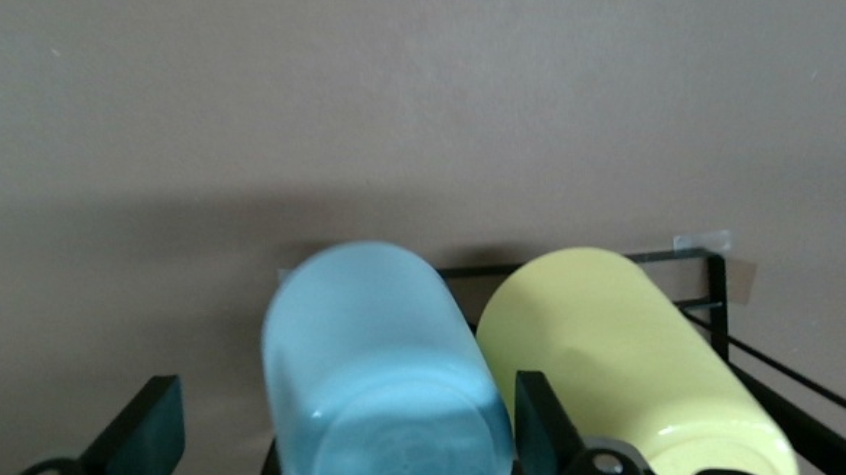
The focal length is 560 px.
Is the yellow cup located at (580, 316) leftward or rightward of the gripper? right
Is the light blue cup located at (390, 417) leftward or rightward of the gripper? right
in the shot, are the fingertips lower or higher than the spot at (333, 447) higher
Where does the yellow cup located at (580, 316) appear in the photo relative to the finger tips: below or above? above
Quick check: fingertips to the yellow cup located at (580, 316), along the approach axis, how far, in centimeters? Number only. 0.8
